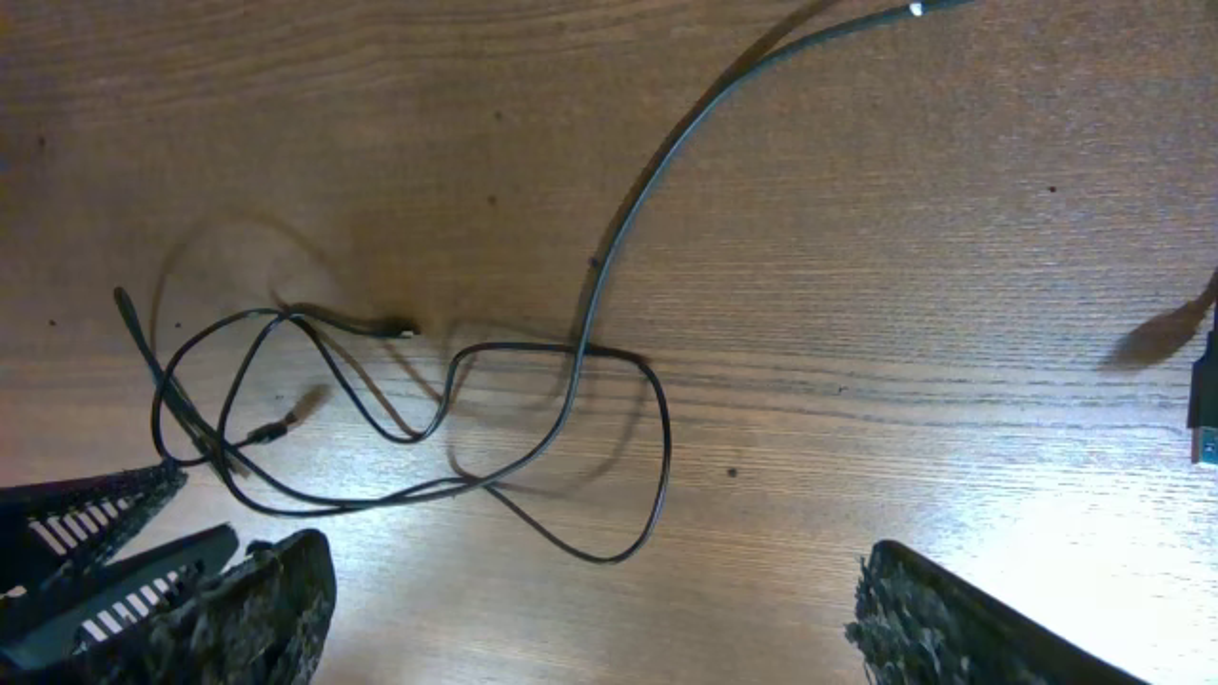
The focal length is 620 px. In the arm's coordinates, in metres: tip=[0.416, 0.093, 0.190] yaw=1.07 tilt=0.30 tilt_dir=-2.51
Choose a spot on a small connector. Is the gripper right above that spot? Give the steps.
Small connector: at (1203, 400)
Spot straight below the gripper: (725, 293)
Error right in the image ≈ 0.180 m
Error up in the image ≈ -0.028 m
Image right, in the arm's axes = (cos(yaw), sin(yaw)) = (cos(1.07), sin(1.07)) = (0.480, 0.877)
Image up, in the arm's axes = (-sin(yaw), cos(yaw)) = (-0.877, 0.480)
Move = error right × image right + error up × image up = 0.180 × (0.480, 0.877) + (-0.028) × (-0.877, 0.480) = (0.111, 0.144) m
Target = tip + move = (0.416, 0.093) + (0.111, 0.144) = (0.527, 0.237) m
Length of the move = √(0.111² + 0.144²) = 0.182 m
Lined up (within 0.02 m)? 0.182 ≥ 0.02, so no
